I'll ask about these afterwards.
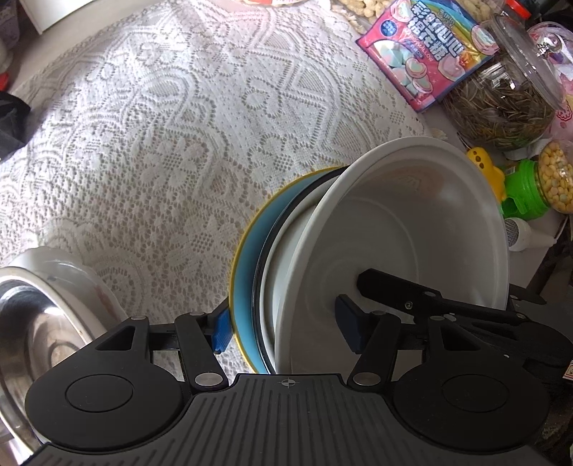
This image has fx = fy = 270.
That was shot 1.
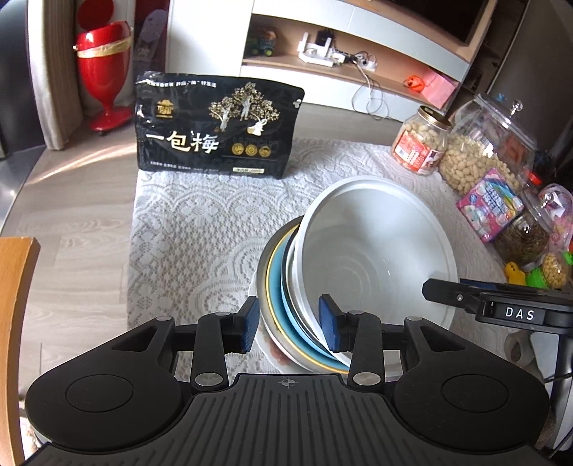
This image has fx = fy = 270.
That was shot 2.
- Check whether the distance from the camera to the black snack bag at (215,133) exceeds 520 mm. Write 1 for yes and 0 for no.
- 0
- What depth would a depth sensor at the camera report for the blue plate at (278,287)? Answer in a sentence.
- The camera is 162 mm from the blue plate at (278,287).
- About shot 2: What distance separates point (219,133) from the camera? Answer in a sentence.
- The camera is 352 mm from point (219,133).
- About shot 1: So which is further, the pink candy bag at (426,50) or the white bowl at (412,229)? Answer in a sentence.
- My answer is the pink candy bag.
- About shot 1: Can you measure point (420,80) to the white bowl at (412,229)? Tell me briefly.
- Roughly 204 mm in a straight line.
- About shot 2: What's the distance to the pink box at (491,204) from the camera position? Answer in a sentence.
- It's 466 mm away.
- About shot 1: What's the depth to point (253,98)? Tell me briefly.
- Looks like 228 mm.
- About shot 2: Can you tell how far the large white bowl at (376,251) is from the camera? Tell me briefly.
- 214 mm.
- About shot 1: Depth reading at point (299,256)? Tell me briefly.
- 81 mm, roughly.
